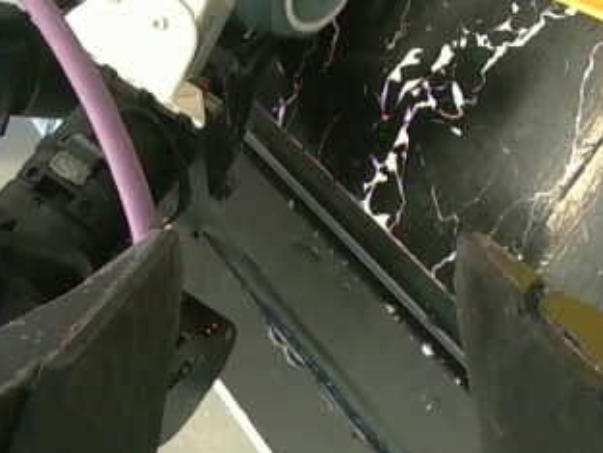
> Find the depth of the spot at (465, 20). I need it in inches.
I'd say 13.5 in.
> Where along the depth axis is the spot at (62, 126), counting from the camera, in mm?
About 327 mm.
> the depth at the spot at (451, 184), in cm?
Roughly 35.3 cm from the viewpoint.
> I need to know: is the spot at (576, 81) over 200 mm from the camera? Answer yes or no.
yes
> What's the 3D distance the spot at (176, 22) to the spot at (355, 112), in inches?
About 5.9 in apart.
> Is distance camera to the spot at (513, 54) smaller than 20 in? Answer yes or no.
yes
